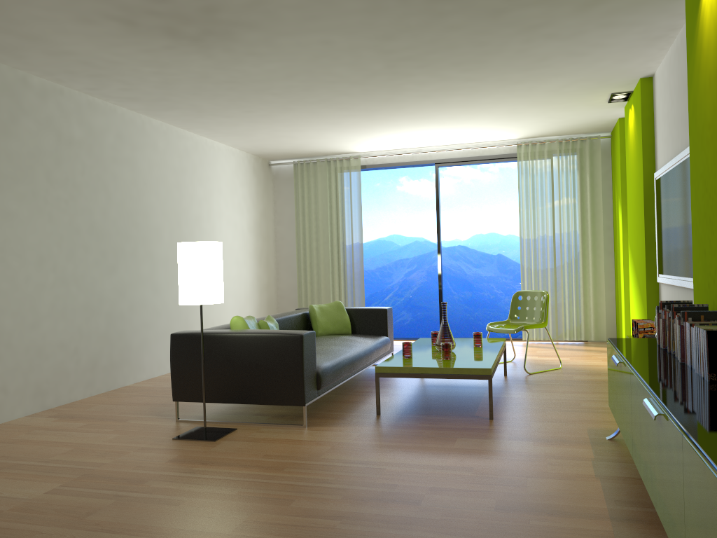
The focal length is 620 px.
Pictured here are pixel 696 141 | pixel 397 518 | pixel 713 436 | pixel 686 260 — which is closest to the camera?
pixel 713 436

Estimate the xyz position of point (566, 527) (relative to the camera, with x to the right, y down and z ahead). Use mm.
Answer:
(820, 1022, 2453)

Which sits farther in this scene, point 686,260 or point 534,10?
point 686,260

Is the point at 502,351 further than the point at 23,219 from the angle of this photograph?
Yes

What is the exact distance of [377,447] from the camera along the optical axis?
362cm

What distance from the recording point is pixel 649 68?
5191mm

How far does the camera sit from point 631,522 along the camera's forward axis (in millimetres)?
2486

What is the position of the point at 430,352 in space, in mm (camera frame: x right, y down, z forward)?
(586, 671, 5020)

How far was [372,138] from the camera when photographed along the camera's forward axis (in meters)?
7.70

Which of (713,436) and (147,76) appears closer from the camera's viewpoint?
(713,436)

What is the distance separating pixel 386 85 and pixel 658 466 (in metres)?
4.13

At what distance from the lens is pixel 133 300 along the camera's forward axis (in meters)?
5.98

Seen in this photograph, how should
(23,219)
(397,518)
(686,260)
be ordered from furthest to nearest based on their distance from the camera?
(23,219) → (686,260) → (397,518)

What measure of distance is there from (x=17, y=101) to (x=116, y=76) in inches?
29.7

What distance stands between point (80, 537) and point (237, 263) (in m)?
5.67

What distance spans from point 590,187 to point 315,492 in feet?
20.2

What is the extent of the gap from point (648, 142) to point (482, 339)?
2.26m

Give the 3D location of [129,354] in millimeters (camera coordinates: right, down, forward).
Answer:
(-2174, 816, 5904)

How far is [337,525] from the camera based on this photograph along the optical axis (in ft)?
8.36

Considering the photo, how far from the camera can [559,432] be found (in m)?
3.81

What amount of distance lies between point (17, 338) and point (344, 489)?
3.06m

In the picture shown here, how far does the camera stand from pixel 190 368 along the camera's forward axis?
4.33 meters

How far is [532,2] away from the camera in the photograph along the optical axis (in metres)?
3.79
